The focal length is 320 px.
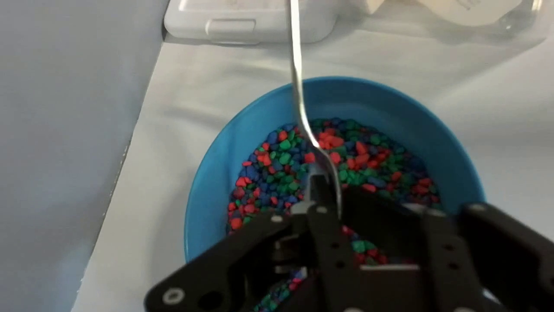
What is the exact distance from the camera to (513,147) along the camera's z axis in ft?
0.67

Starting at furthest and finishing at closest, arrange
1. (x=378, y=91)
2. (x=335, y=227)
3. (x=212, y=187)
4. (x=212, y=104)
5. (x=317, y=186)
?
(x=212, y=104), (x=212, y=187), (x=378, y=91), (x=317, y=186), (x=335, y=227)

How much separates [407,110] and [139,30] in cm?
28.5

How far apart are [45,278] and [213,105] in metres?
0.21

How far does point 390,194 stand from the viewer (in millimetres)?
193

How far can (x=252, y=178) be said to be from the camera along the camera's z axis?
0.23 metres

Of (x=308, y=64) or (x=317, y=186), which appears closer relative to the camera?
(x=317, y=186)

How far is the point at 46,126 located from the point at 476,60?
335 millimetres

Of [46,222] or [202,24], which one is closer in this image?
[46,222]

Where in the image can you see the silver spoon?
[297,73]

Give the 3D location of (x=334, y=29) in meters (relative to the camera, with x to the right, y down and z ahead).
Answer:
(0.048, -0.112, 0.279)

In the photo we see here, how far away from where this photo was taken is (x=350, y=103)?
0.676 feet

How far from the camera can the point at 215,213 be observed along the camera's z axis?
222mm

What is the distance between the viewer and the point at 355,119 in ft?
0.70

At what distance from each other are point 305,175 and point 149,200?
0.586 feet

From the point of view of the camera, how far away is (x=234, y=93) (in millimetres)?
308

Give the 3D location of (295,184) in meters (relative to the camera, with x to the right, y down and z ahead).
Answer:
(0.011, 0.019, 0.216)

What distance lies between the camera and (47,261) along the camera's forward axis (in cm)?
28.0

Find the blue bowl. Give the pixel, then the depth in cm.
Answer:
(372, 99), 19.2 cm
